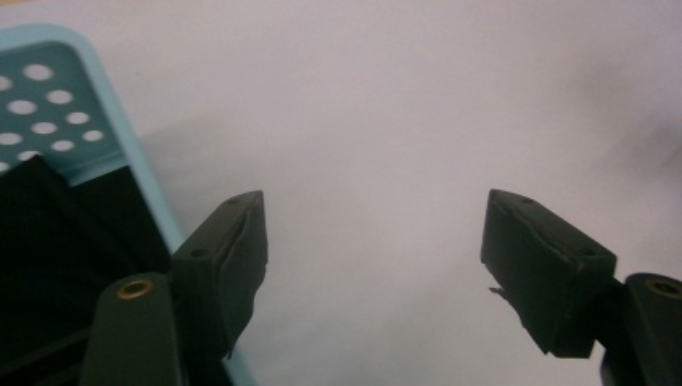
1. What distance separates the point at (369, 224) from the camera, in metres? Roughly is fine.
Somewhere near 0.23 metres.
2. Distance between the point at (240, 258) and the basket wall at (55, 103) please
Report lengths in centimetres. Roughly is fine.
I get 15 centimetres.
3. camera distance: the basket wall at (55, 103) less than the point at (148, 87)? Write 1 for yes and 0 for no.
1
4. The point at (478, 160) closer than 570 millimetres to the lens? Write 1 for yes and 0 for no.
1
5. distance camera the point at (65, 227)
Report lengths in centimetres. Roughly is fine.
Roughly 18 centimetres.
